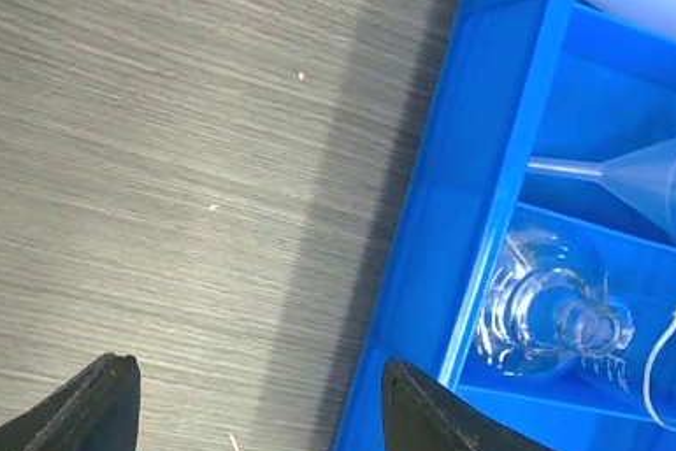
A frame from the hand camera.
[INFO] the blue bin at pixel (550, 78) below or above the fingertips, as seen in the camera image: above
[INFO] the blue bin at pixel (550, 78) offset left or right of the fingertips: right: 10.4 cm
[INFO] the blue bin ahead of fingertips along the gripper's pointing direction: 13.2 cm
